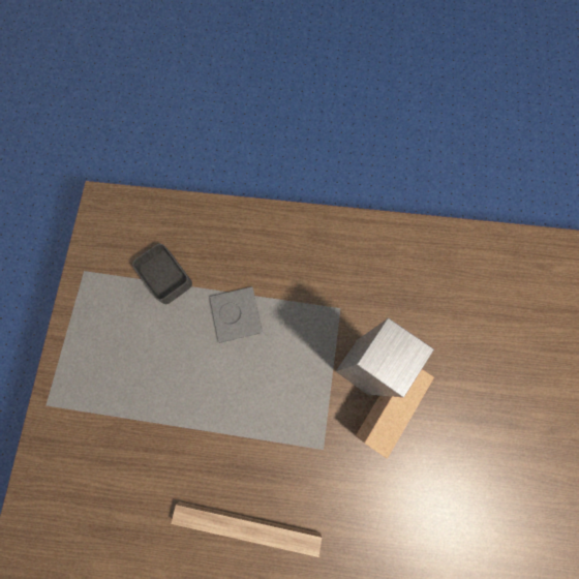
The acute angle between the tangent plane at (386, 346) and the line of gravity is 90 deg.
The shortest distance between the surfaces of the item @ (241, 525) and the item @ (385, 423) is 5.7 inches.
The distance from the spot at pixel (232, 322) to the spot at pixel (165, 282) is 5.3 inches.
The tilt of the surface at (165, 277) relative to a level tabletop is 0 deg.
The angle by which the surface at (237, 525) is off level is 1 deg.
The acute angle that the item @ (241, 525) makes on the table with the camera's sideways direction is 11 deg.
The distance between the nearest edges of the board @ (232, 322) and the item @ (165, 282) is 1.5 inches.
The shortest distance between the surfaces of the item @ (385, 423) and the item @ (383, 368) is 0.6 inches.
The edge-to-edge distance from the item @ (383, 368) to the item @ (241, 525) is 8.4 inches.
